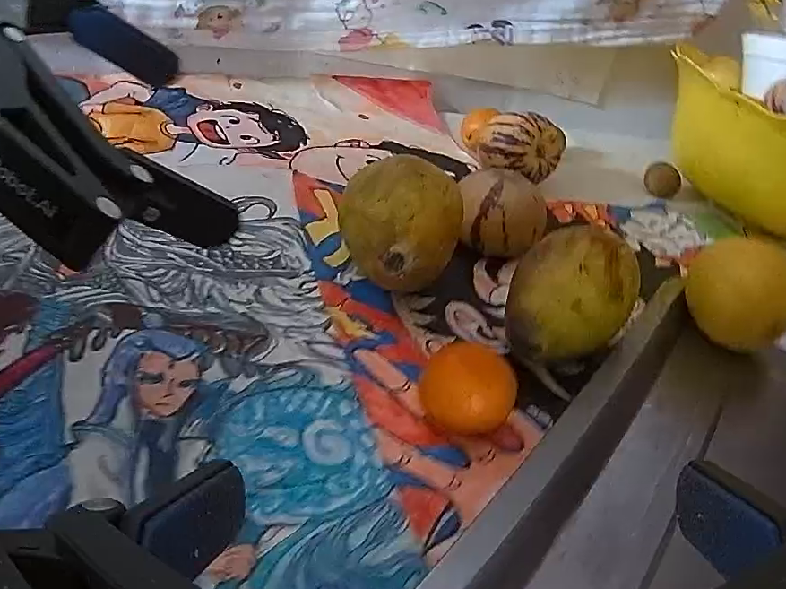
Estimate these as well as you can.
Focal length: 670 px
[request] If I put my fingers on the left side of the small orange at pixel (470, 384), from the camera's view, are they between the small orange at pixel (470, 384) and the lemon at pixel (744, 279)?
[a] no [b] yes
[reply] a
[request] After a horizontal mirror of the image, is the small orange at pixel (470, 384) found to the right or left of the lemon?
[a] left [b] right
[reply] b
